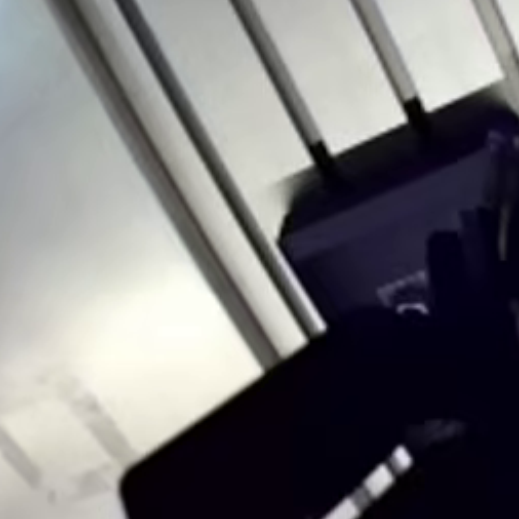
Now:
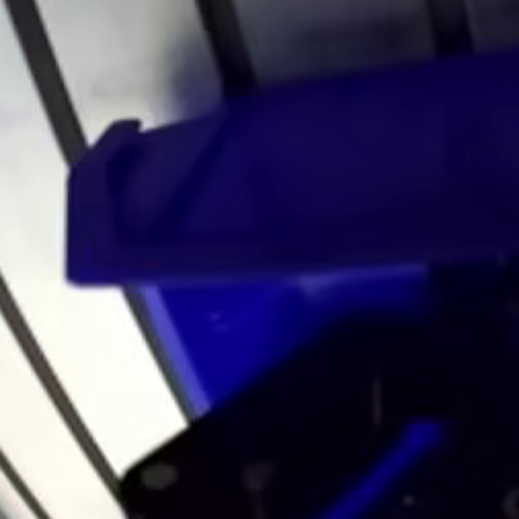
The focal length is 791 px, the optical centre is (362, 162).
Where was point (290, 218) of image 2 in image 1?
out of view
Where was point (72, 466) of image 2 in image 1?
[248, 80]
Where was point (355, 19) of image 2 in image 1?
out of view
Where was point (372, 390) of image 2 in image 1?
on the gripper
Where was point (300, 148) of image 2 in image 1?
out of view
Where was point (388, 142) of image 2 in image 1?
out of view
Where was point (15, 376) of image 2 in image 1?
out of view
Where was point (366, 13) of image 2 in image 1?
out of view
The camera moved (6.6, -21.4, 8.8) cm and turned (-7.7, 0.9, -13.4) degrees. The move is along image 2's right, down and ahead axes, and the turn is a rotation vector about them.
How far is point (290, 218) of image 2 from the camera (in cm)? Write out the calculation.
Same point in image 1: out of view, so can't triangulate
Depth by eye: about 12.2 cm
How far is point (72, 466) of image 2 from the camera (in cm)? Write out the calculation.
Same point in image 1: (248, 80)
Lens distortion: too large to triangulate
Depth by eye: about 26.7 cm
